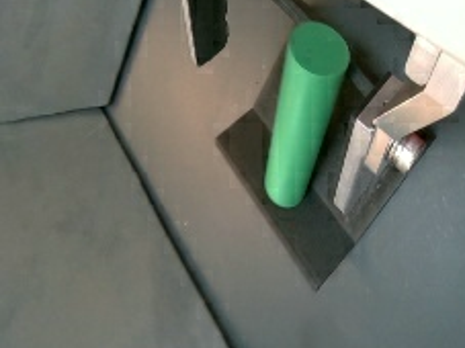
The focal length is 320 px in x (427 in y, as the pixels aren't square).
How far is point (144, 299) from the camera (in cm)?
32.4
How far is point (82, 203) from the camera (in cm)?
36.3
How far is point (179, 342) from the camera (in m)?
0.310
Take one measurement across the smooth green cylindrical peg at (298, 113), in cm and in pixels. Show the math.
True size ~ 2.9 cm
Edge pixels: (278, 107), (326, 123)
Size in the image = sqrt((326 - 278)**2 + (123 - 107)**2) = 51 px
